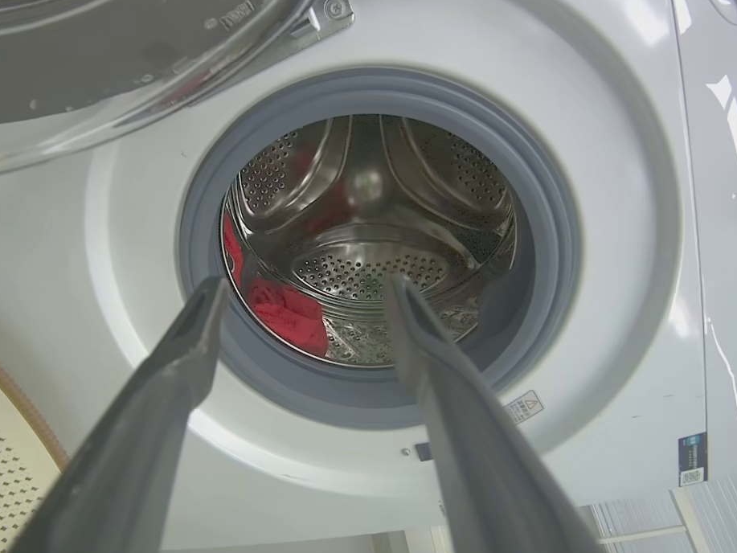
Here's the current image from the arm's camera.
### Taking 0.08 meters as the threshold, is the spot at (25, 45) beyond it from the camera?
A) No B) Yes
B

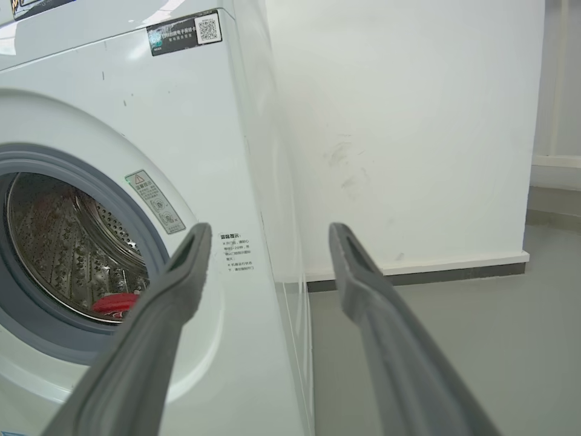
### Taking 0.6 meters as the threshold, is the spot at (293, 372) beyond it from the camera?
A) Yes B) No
B

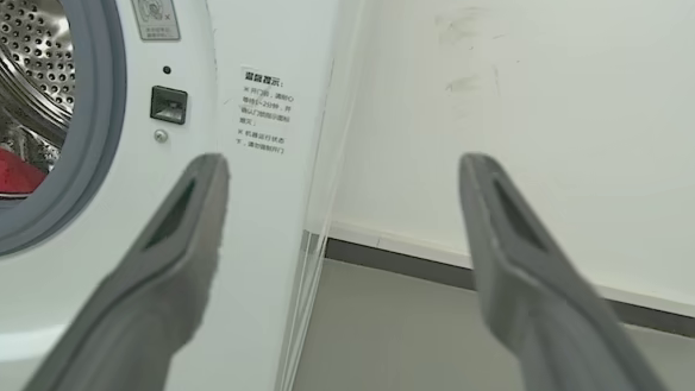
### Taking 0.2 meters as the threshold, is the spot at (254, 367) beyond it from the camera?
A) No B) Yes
B

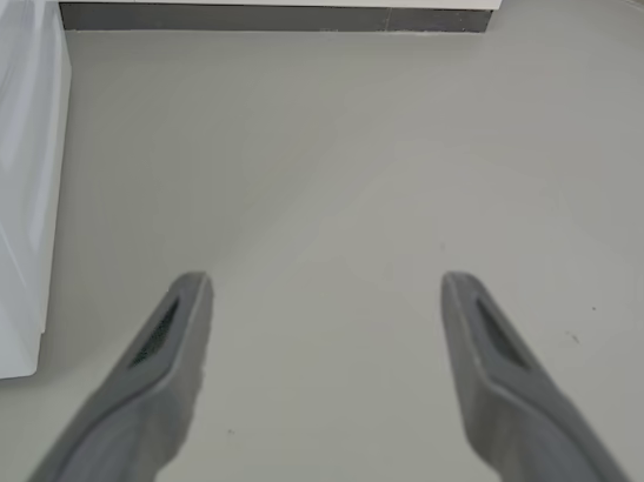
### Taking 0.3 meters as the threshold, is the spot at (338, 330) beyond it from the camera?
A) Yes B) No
A

